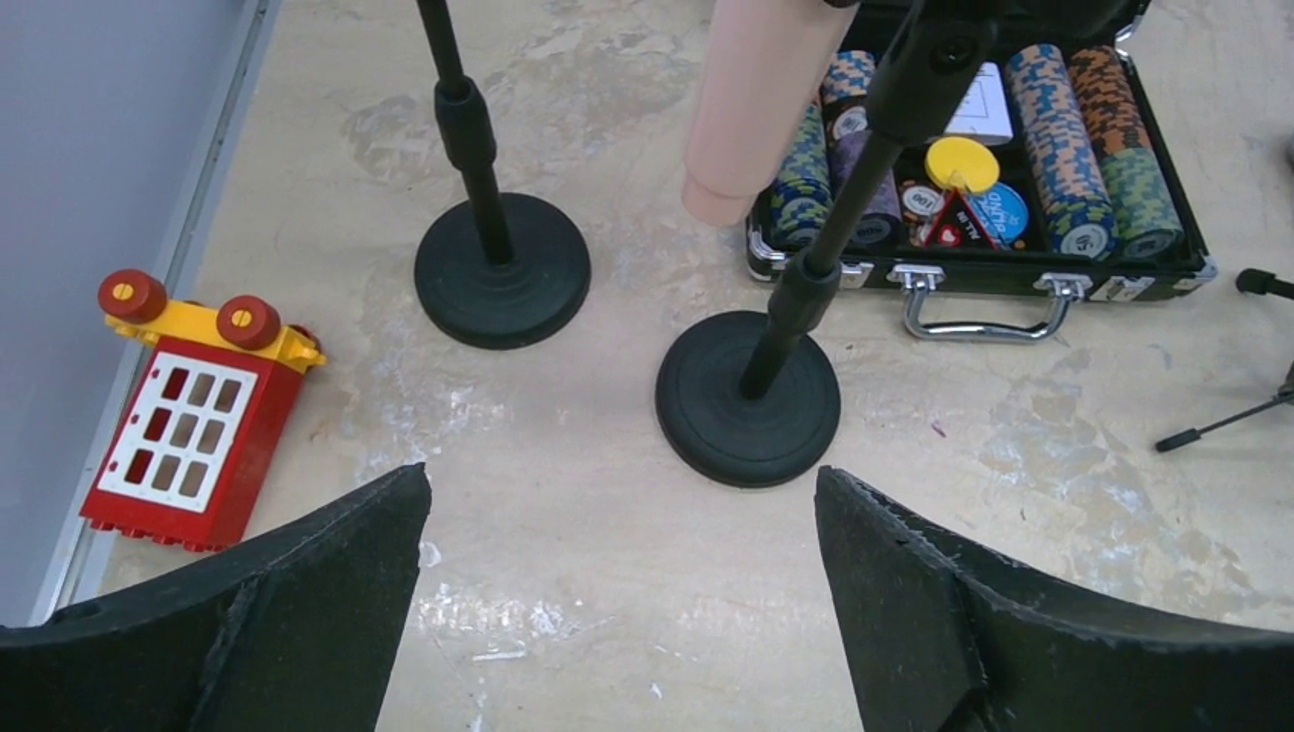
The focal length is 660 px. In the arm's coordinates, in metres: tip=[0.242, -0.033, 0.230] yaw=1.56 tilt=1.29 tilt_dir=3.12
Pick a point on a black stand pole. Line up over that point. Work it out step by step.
Black stand pole: pixel (501, 266)
Going straight down, the gripper lands at: (617, 595)
Offset right in the image ≈ -0.077 m
Offset up in the image ≈ 0.189 m
Image right, in the arm's axes = (cos(yaw), sin(yaw)) = (cos(1.56), sin(1.56)) = (0.011, 1.000)
Image up, in the arm's axes = (-sin(yaw), cos(yaw)) = (-1.000, 0.011)
Move = offset right × image right + offset up × image up = -0.077 × (0.011, 1.000) + 0.189 × (-1.000, 0.011) = (-0.190, -0.075) m
Target = tip + move = (0.242, -0.033) + (-0.190, -0.075) = (0.052, -0.108) m
Length of the move = √((-0.190)² + (-0.075)²) = 0.204 m
Lined up before moving (within 0.02 m)? 0.204 ≥ 0.02, so no
